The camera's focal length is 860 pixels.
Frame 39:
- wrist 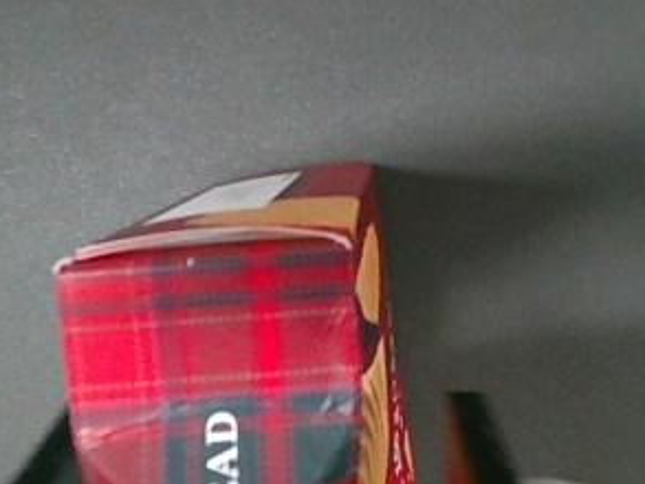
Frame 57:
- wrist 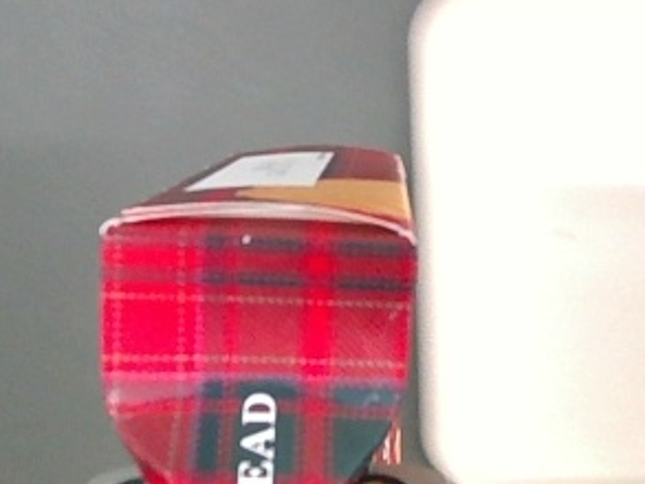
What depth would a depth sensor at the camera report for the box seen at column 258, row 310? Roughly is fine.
11 centimetres
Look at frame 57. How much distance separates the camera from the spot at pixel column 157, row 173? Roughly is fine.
44 centimetres
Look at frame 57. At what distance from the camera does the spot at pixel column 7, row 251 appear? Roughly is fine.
45 centimetres
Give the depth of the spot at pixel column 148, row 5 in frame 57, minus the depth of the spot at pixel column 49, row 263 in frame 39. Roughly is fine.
20 centimetres
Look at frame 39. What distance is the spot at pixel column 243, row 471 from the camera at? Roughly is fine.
12 centimetres
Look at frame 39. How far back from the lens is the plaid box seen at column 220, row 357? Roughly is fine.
12 centimetres
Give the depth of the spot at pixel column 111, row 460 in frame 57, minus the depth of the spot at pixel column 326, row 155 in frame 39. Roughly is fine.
26 centimetres
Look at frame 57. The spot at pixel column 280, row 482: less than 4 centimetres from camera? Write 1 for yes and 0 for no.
0
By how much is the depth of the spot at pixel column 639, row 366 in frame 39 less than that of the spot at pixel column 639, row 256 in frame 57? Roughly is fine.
20 centimetres
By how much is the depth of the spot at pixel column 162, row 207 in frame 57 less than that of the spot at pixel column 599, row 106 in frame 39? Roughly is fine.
10 centimetres
